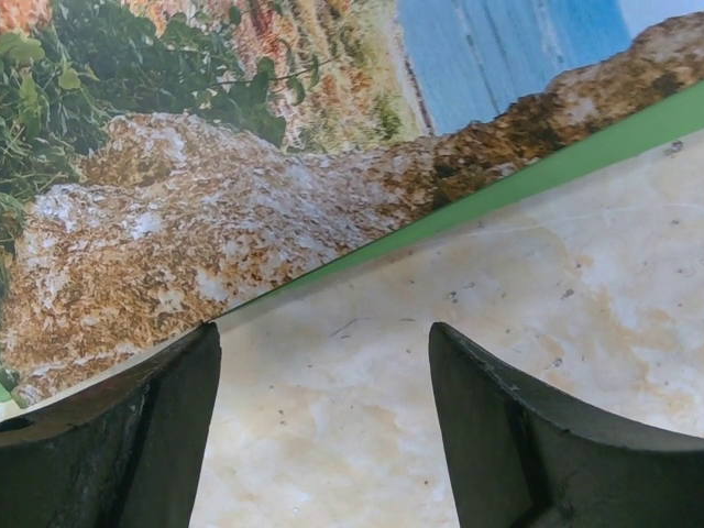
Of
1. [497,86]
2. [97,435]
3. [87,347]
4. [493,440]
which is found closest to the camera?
[97,435]

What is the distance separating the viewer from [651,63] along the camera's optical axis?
0.383 feet

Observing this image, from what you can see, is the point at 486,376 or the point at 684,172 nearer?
the point at 486,376

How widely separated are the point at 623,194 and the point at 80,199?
16.5cm

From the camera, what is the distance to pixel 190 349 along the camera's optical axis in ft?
0.379

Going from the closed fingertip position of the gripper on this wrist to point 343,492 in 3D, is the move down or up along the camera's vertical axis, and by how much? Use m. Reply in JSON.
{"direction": "down", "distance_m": 0.079}

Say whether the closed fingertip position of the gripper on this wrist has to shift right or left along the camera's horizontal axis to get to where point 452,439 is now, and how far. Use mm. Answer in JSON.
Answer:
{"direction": "right", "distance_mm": 34}

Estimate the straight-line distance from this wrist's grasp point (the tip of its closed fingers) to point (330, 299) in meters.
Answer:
0.022

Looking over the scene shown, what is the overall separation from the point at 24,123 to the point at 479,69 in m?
0.116

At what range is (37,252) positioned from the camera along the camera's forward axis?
0.131 meters

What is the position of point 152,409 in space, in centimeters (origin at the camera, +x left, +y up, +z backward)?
(3.8, -2.8, -9.0)

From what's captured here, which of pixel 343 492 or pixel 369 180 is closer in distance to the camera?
pixel 369 180

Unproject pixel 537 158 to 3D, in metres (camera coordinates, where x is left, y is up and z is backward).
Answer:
(-0.048, 0.027, -0.124)

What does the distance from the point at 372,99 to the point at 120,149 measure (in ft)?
0.219

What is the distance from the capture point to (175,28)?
114 mm

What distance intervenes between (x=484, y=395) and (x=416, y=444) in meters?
0.112

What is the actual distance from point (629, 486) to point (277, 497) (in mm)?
187

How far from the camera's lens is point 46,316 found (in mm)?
137

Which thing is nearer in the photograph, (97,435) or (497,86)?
(97,435)

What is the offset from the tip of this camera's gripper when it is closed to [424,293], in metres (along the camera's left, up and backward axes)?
(-0.034, 0.011, -0.020)

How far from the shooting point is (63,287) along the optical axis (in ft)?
0.440

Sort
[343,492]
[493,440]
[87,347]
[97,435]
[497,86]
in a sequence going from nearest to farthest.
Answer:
[97,435] → [493,440] → [497,86] → [87,347] → [343,492]

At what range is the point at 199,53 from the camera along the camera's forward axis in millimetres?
116

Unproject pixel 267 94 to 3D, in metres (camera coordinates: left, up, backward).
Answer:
(0.021, 0.043, -0.119)

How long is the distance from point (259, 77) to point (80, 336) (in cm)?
9.2

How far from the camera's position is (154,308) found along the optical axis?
0.137 metres

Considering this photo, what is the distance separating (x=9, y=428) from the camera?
0.069m
